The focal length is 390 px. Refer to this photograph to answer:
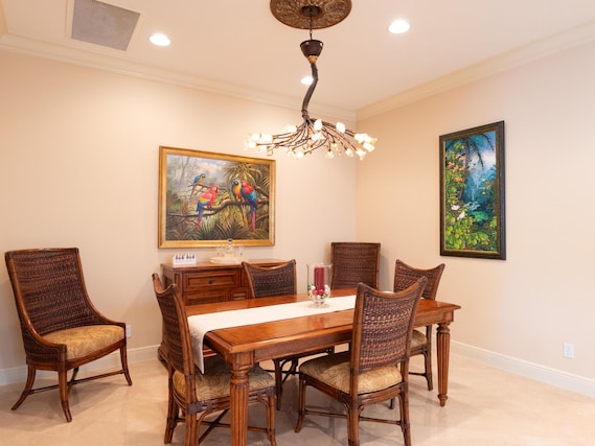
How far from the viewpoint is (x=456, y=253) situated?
394cm

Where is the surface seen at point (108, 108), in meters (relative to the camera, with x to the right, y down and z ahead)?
(-1.76, -1.07, 3.69)

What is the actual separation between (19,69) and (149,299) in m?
2.28

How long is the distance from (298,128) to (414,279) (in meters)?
1.56

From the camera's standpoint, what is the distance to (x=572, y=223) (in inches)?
121

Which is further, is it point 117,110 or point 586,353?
point 117,110

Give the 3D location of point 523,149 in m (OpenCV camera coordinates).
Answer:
(2.00, -0.65, 3.39)

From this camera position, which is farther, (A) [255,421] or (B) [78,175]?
(B) [78,175]

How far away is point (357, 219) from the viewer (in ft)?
17.3

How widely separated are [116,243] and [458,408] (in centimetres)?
322

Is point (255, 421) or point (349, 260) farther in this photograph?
point (349, 260)

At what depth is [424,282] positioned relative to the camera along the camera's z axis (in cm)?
221

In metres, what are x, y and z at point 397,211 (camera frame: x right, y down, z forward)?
(1.21, -0.14, 4.63)

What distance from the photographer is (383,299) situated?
2.05 m

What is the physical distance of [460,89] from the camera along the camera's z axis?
393 cm

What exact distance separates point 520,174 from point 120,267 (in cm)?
376

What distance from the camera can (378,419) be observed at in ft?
8.18

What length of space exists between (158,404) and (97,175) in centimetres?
208

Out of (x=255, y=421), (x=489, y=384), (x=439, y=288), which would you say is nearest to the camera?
(x=255, y=421)

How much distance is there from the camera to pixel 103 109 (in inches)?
144

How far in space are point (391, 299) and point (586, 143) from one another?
2242mm

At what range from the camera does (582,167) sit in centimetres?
301

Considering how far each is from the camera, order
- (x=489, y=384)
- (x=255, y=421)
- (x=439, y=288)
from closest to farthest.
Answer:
1. (x=255, y=421)
2. (x=489, y=384)
3. (x=439, y=288)
